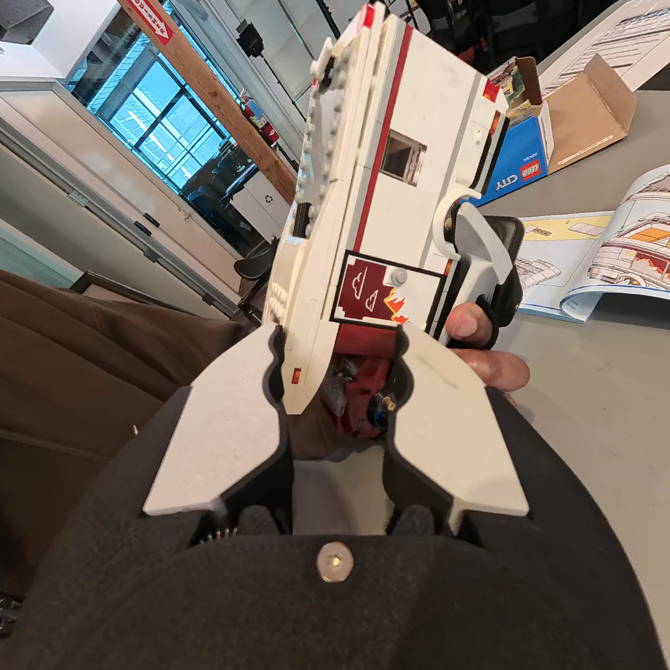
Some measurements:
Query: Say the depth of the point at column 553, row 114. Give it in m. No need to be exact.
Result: The depth is 0.45 meters.
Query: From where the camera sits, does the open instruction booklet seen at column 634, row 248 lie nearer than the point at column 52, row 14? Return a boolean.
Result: true
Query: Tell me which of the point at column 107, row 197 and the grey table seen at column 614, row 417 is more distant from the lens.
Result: The farther one is the point at column 107, row 197.
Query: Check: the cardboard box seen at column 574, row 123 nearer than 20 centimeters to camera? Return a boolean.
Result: false
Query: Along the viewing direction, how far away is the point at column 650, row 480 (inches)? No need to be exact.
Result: 7 inches or so.
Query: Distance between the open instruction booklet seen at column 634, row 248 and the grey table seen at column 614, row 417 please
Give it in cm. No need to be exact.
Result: 12 centimeters
